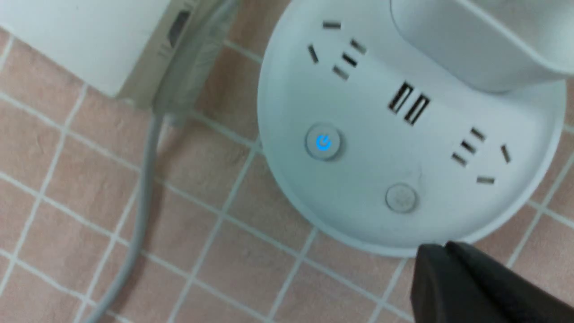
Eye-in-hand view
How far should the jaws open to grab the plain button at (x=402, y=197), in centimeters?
1.4 cm

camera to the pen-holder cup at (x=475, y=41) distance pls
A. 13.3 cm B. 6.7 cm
A

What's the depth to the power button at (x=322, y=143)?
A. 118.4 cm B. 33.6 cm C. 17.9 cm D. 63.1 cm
C

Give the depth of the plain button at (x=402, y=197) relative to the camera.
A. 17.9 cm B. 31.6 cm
A

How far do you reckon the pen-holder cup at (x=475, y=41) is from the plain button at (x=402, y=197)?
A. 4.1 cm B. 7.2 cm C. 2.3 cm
B

